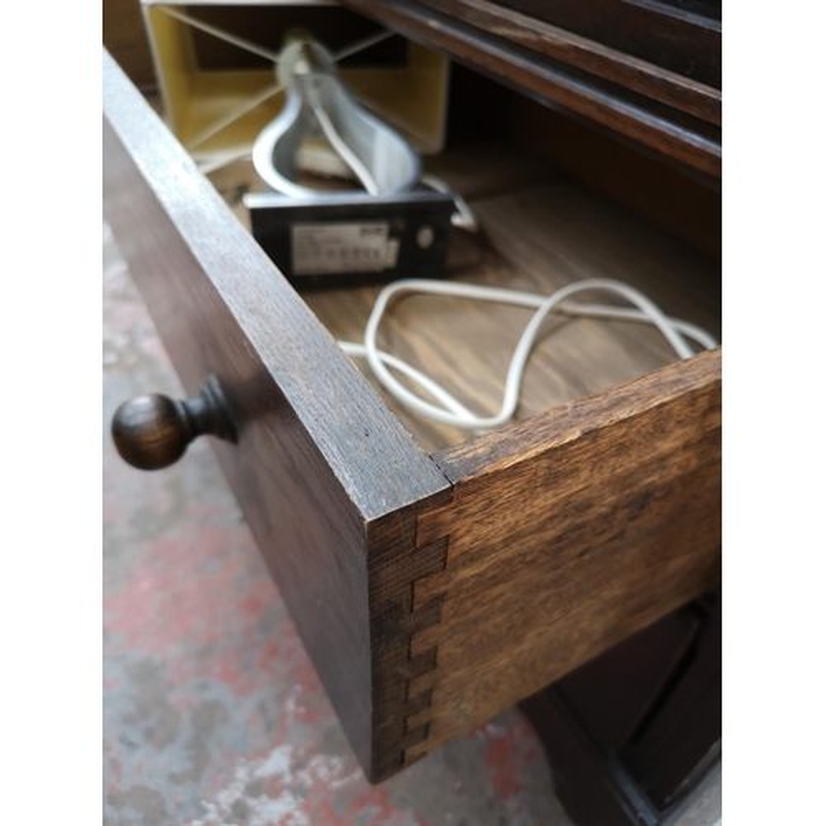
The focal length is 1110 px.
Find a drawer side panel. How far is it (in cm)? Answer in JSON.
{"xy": [567, 539], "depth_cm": 46.4}
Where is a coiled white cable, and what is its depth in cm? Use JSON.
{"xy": [524, 344], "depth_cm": 62.3}
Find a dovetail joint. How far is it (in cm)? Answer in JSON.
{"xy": [420, 655], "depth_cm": 45.9}
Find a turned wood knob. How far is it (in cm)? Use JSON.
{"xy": [169, 425], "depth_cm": 51.2}
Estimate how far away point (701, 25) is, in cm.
47.7
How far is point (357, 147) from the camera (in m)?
0.76
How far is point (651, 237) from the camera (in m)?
0.74
